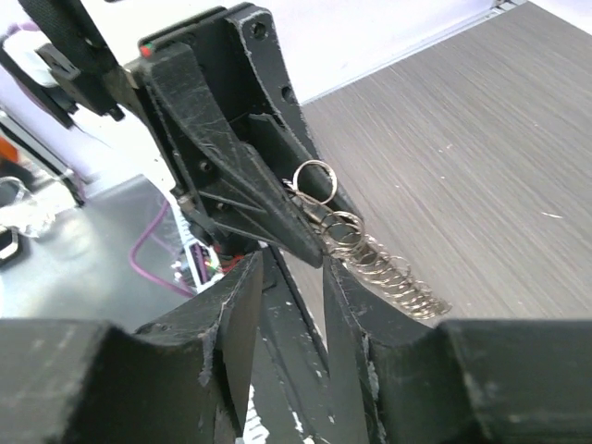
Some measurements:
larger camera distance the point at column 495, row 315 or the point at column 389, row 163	The point at column 389, row 163
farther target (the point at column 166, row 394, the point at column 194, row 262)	The point at column 194, row 262
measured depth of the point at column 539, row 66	670 mm
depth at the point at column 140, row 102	169 mm
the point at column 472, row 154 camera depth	596 mm
